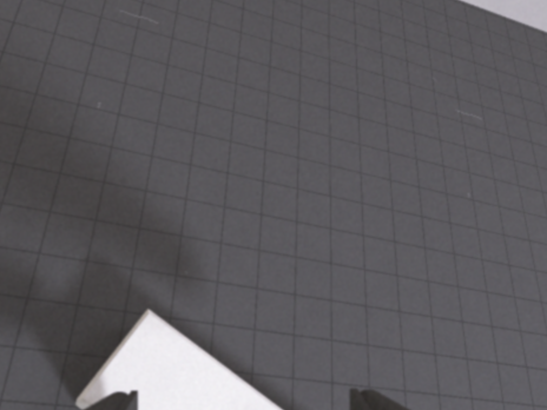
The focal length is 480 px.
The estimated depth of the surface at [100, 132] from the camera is 8.9 inches.
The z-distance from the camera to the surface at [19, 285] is 7.3 inches.
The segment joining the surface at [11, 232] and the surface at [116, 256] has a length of 1.7 inches.
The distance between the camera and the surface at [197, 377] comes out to 6.4 inches.
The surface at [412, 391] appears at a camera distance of 9.0 inches.
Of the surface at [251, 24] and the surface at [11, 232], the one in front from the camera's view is the surface at [11, 232].
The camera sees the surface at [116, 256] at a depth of 8.0 inches.
